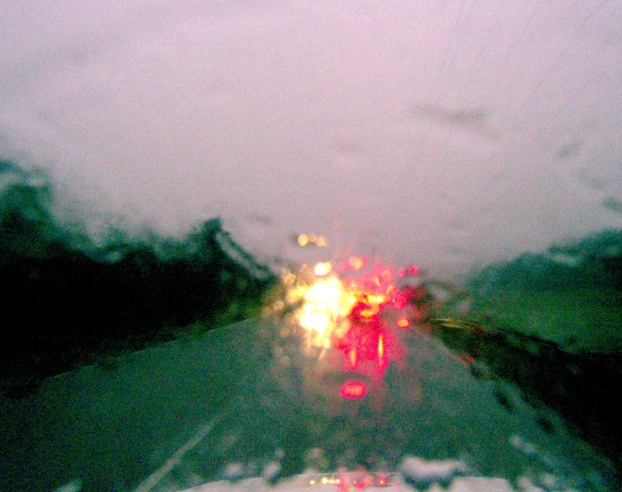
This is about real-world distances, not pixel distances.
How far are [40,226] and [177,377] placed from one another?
532 cm

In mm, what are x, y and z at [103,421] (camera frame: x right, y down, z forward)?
(-2412, 2046, 5859)

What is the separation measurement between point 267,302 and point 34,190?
27421 millimetres

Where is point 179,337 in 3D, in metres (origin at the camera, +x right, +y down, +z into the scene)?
(-4.23, 2.99, 16.29)

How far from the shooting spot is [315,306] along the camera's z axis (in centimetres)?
5556

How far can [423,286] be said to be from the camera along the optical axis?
43055 millimetres

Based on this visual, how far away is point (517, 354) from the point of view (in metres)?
8.99

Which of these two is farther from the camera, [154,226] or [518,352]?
[154,226]

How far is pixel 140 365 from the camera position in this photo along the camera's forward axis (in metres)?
10.4

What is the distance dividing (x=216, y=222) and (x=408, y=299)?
18.0m

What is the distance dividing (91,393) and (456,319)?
1129 centimetres

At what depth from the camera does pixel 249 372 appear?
9108 mm

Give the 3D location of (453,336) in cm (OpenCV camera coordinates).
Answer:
(428, 268, 1426)

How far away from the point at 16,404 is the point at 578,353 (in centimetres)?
782

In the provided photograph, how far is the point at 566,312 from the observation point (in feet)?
20.7

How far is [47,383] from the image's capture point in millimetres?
8979

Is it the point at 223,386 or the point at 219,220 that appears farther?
the point at 219,220

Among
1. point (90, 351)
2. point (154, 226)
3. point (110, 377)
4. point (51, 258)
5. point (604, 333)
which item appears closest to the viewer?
point (604, 333)

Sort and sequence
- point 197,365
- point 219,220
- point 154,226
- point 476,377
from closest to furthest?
1. point 476,377
2. point 197,365
3. point 154,226
4. point 219,220

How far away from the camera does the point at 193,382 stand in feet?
26.7

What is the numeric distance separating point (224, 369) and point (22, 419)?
3.68 metres

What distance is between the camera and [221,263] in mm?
39595
